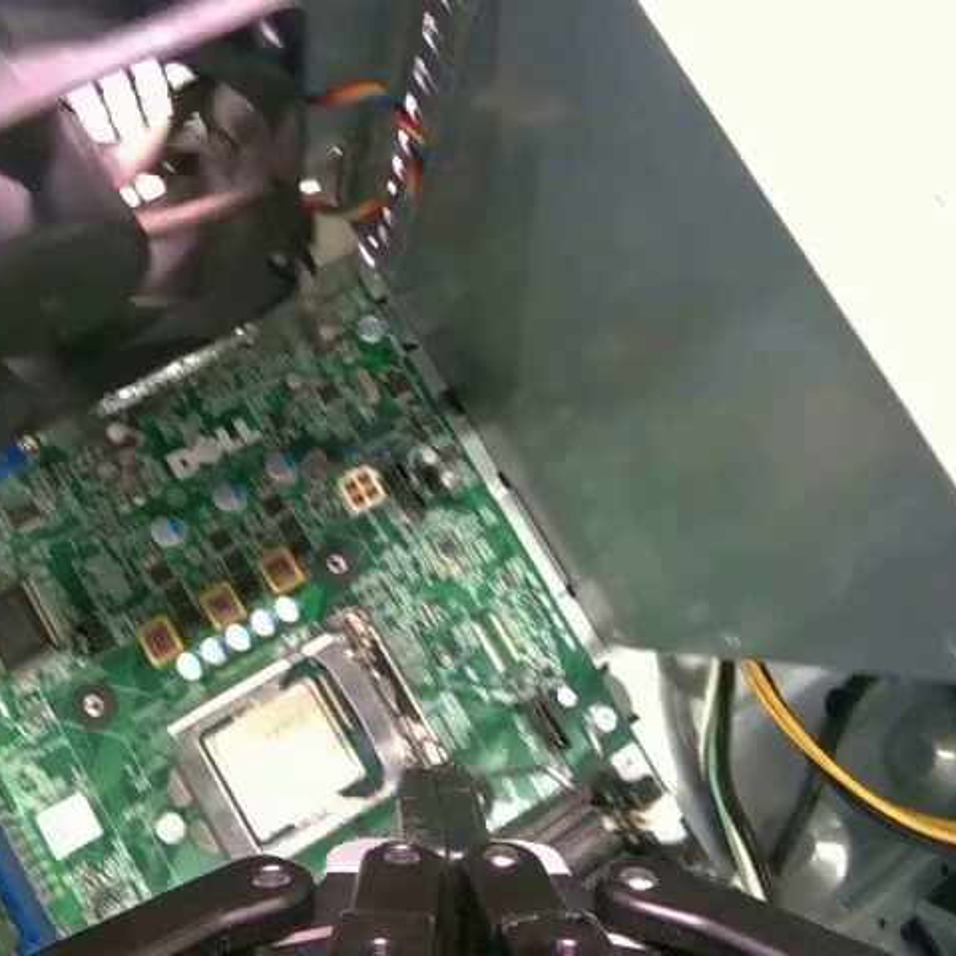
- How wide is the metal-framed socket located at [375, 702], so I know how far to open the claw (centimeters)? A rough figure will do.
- Around 6 centimeters
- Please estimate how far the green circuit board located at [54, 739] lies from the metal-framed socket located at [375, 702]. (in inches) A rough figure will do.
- Around 3 inches
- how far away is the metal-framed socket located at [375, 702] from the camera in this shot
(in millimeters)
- Around 217 millimeters
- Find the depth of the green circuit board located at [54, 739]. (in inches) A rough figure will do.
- Around 8 inches
